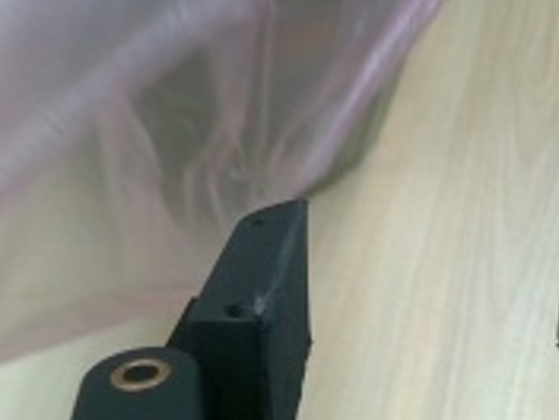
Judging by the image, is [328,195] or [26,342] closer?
[26,342]

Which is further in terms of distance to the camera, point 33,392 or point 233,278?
point 33,392

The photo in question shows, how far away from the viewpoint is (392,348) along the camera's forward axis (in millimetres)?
262

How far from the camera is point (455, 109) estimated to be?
1.062 ft

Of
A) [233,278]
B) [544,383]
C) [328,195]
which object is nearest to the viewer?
[233,278]

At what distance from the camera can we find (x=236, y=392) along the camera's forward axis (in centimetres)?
7.7

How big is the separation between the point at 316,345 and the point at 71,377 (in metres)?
0.088

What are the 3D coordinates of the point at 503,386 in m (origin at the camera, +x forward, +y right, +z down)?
(0.253, 0.085, 0.067)

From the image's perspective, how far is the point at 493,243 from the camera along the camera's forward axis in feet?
0.935

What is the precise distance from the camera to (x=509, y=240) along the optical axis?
0.937 ft

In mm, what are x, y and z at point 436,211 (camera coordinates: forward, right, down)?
(294, 69, 1)

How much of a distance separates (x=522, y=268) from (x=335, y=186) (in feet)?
0.288

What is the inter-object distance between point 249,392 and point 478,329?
0.680ft

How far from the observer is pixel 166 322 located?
26.9cm

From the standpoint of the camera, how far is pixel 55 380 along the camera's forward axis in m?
0.258

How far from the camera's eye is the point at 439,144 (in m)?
0.313

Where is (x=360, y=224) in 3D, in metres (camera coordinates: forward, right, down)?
(0.291, 0.035, 0.006)

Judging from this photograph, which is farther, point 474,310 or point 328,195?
point 328,195

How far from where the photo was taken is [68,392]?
256 mm

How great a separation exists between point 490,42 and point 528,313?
0.499 ft

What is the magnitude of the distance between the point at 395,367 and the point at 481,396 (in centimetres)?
3.4

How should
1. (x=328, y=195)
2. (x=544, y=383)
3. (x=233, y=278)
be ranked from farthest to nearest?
1. (x=328, y=195)
2. (x=544, y=383)
3. (x=233, y=278)
